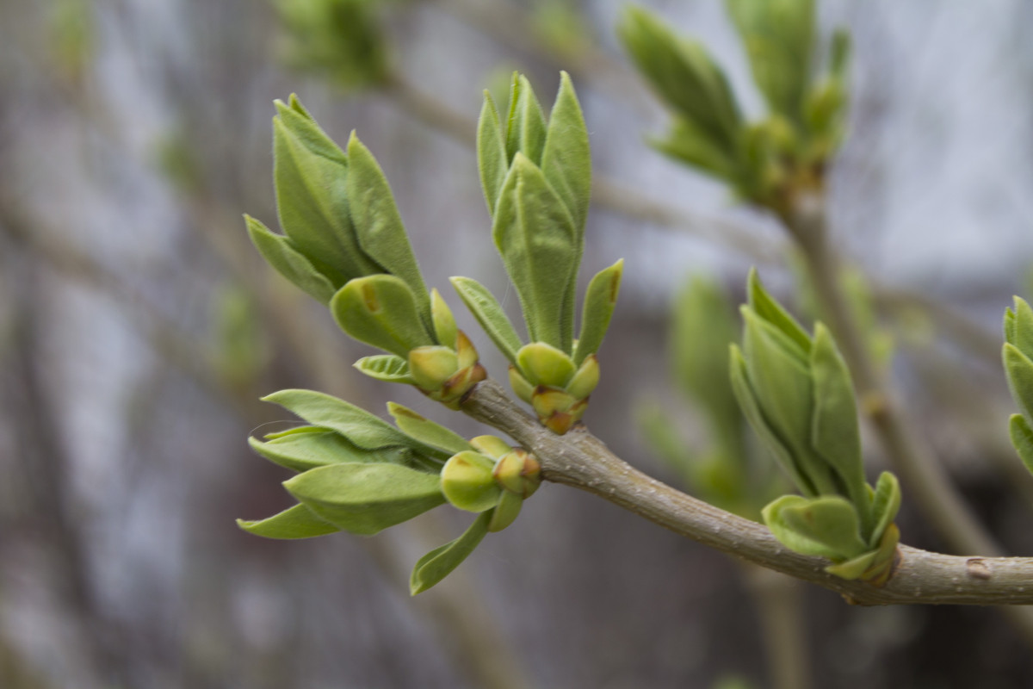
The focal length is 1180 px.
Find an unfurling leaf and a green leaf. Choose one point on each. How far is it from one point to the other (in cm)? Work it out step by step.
Unfurling leaf: pixel (366, 495), depth ≈ 12.3 cm
Green leaf: pixel (537, 250), depth ≈ 12.7 cm
Offset across the image ≈ 3.1 cm
Depth offset = 12.7 − 12.3 = 0.4 cm
Total distance = √(offset across the image² + depth offset²) = √(3.1² + 0.4²) = 3.1 cm
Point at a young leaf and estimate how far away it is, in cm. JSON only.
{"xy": [838, 420], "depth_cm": 12.2}
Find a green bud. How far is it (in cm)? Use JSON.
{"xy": [470, 481], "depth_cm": 12.4}
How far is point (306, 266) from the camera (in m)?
0.127
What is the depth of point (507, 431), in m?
0.132
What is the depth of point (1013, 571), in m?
0.118
